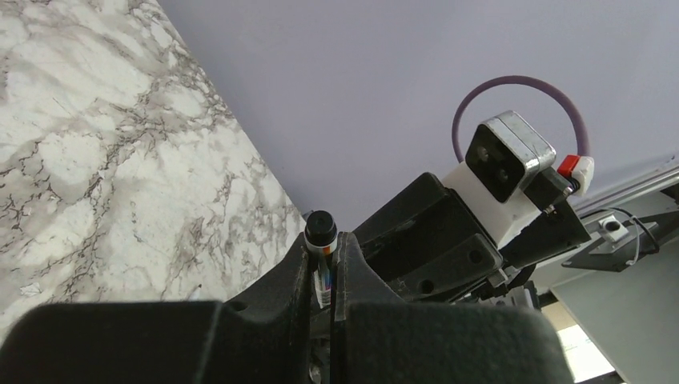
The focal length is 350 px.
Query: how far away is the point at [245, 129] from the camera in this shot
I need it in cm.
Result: approx. 71.0 cm
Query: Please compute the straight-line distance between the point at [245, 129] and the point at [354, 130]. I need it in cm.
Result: approx. 22.4 cm
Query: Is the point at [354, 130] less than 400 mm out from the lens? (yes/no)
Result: no
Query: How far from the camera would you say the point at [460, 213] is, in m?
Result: approx. 0.218 m
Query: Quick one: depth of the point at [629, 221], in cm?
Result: approx. 67.1 cm
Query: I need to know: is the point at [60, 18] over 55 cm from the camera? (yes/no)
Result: no
